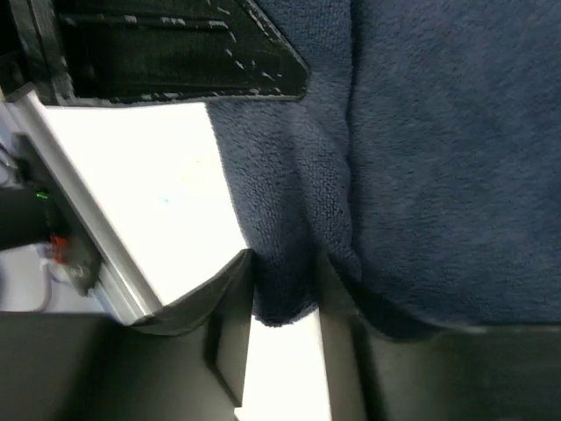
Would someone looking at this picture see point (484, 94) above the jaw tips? yes
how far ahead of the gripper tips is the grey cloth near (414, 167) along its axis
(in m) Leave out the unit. 0.014
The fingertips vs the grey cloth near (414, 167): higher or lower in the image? lower
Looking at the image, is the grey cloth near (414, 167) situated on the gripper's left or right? right
